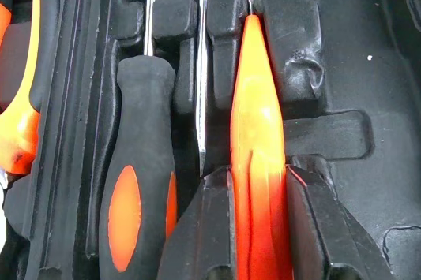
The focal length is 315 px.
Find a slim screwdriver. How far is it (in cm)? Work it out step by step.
Pixel: (257, 168)
Endpoints: (230, 165), (285, 163)
Size in the image = √((285 − 230)² + (165 − 163)²) = 55 px
Physical size ≈ 1.6 cm
Depth = focal length × physical size / size in the image = 315 × 1.6 / 55 = 9.2 cm
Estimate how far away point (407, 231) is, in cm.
10.6
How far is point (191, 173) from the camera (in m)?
0.12
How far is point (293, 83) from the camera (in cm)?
11.0
